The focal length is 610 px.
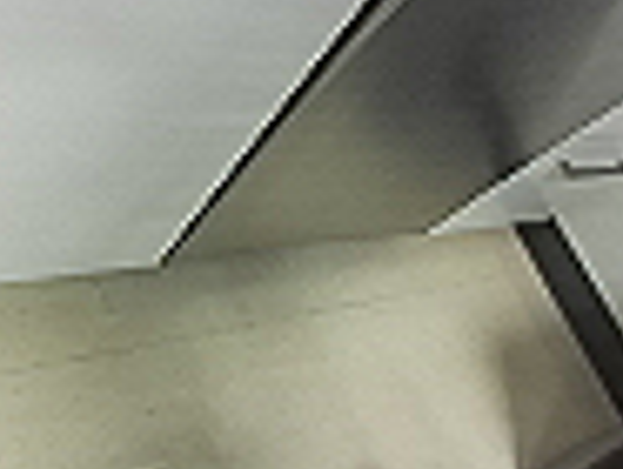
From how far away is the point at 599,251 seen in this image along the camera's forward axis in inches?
60.29

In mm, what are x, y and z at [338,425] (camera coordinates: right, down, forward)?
(45, 339, 1083)

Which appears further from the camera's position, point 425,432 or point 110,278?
point 425,432

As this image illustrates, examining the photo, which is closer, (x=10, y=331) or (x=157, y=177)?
(x=157, y=177)

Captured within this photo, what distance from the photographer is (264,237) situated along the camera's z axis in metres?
0.984

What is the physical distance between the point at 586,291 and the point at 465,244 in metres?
0.313

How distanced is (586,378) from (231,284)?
0.969 metres

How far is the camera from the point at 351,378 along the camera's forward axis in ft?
3.783

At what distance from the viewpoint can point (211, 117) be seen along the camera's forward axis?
2.045 ft

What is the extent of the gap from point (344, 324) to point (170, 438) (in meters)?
0.438

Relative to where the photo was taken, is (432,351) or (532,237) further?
(532,237)

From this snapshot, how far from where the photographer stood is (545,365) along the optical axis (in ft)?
4.935

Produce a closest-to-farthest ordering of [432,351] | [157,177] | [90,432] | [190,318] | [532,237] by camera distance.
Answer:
1. [157,177]
2. [90,432]
3. [190,318]
4. [432,351]
5. [532,237]

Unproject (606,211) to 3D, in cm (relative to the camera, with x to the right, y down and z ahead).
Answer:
(68.5, -5.4, 150.6)

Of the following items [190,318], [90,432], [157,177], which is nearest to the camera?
[157,177]

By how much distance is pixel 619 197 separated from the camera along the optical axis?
1483mm

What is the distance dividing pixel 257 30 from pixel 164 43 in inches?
3.28

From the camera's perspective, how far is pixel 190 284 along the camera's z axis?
3.475ft

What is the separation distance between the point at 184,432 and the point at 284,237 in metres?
0.350

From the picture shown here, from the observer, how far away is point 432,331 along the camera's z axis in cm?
134.2

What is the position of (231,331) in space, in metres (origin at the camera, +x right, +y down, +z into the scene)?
(-0.142, 0.171, 1.055)

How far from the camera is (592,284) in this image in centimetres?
157.0

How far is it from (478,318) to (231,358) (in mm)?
674
